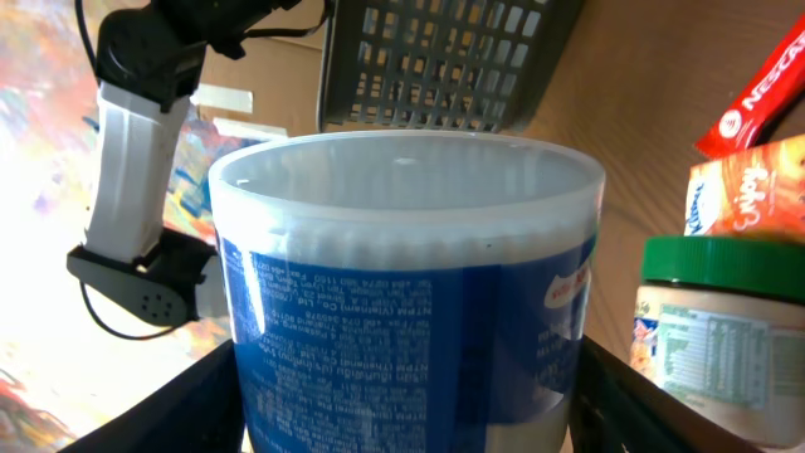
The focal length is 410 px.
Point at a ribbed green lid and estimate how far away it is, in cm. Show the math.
Position in the image: (750, 266)
Endpoints: (723, 287), (728, 237)
Size in the image = sqrt((728 - 723)^2 + (287 - 237)^2) = 50 px
Physical size: about 2.2 cm
Depth = focal length * physical size / size in the image = 410 * 2.2 / 50 = 18.0 cm
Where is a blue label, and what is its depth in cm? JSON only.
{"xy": [395, 359], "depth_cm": 6.3}
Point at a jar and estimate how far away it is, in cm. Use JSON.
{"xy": [720, 307], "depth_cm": 17.2}
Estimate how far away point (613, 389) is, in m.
0.071
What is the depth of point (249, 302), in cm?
6.9
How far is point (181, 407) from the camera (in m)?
0.068
